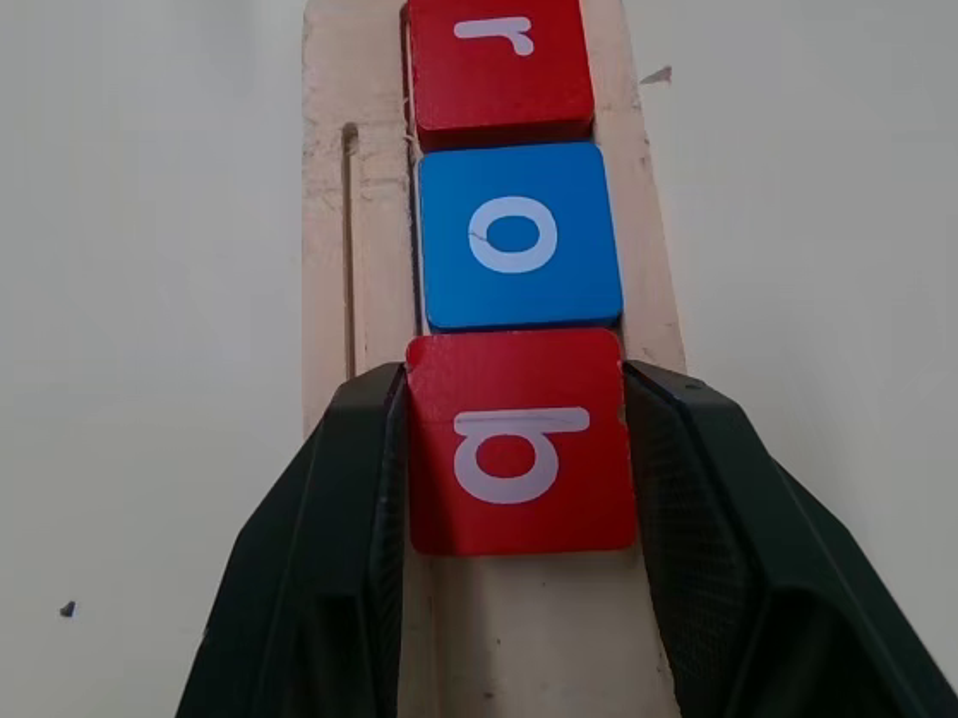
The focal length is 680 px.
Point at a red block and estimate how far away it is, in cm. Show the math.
Position in the image: (518, 432)
Endpoints: (515, 331), (524, 552)
Size in pixels = √((524 - 515)² + (552 - 331)²) = 221 px
Actual size ≈ 3.2 cm
Distance = focal length × actual size / size in pixels = 680 × 3.2 / 221 = 9.8 cm
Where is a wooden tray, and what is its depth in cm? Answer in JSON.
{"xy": [518, 643], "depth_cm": 9.9}
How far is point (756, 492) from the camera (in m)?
0.066
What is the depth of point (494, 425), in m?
0.098
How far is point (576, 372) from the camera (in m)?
0.100
